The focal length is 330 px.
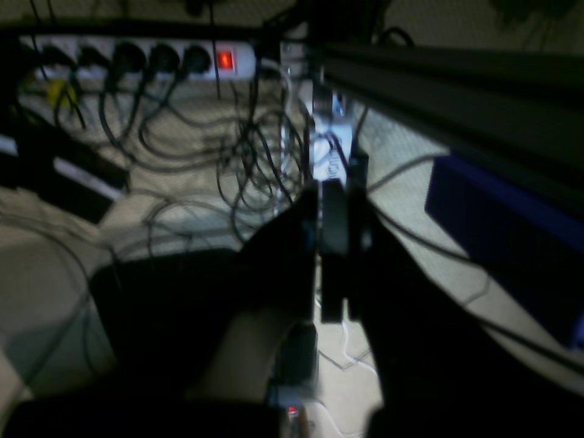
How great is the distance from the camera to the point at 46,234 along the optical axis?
2.130 feet

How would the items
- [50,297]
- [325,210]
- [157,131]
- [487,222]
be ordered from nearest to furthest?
[325,210], [487,222], [157,131], [50,297]

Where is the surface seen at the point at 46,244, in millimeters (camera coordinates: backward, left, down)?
(-659, 445, 48)

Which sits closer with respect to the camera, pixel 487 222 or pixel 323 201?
pixel 323 201

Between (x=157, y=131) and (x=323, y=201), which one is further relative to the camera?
(x=157, y=131)

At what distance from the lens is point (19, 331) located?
0.744 m

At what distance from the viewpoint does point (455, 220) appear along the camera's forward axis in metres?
0.179

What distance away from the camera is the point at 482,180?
16.1 cm

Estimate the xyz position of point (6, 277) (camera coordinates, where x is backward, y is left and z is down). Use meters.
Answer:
(-0.686, 0.536, 0.111)

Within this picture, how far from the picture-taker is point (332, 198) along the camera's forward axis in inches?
4.00

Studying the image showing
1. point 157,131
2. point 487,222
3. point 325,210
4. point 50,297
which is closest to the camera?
point 325,210

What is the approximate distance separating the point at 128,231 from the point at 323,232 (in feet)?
2.084

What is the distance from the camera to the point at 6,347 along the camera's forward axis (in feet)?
2.478

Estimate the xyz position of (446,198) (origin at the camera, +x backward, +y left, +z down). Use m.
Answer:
(-0.188, -0.092, -0.013)

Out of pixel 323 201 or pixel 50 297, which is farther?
pixel 50 297

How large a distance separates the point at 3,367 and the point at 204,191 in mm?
615

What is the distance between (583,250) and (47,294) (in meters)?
0.857

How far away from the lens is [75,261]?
0.682 metres

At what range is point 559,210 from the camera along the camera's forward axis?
0.125 meters

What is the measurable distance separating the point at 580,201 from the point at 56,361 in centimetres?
97.1

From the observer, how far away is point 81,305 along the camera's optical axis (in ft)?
2.414

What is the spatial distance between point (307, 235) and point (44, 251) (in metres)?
0.737

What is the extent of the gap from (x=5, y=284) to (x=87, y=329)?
170 millimetres
